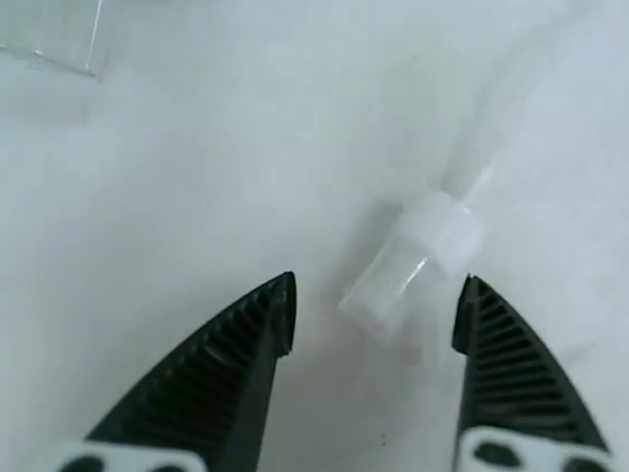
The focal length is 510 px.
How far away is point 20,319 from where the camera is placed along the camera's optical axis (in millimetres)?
182

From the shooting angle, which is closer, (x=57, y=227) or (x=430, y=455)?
(x=430, y=455)

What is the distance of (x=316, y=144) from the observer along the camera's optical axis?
0.577 feet

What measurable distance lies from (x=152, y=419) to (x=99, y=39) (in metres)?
0.208

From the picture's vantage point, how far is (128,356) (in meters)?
0.161

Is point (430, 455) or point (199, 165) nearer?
point (430, 455)

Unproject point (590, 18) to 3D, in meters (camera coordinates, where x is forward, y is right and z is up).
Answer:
(0.171, 0.095, 0.075)

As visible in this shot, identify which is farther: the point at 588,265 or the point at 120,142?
the point at 120,142

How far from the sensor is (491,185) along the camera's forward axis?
15.0 centimetres

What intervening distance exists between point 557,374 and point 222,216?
4.51 inches

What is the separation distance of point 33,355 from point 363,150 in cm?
13.0

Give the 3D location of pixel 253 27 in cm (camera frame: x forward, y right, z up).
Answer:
(21.6, -2.6, 8.8)

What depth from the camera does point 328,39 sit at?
7.89 inches

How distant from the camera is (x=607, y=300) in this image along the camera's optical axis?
0.412 ft

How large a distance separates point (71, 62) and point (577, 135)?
0.216 metres

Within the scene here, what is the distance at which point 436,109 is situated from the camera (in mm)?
169

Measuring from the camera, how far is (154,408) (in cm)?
9.0

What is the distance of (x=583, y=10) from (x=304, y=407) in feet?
0.532

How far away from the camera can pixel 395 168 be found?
0.162 meters

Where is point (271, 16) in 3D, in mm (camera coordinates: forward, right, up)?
(217, -18, 93)

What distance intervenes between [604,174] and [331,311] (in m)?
0.088
